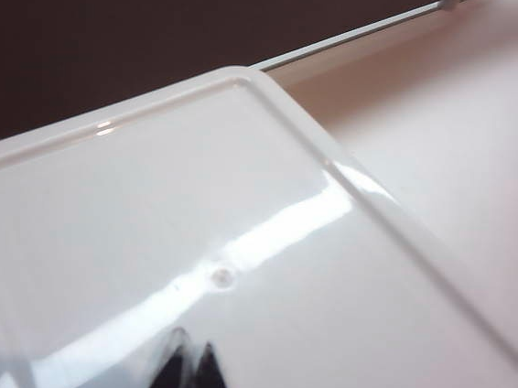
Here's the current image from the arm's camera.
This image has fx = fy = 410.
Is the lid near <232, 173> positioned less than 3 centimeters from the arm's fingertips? no
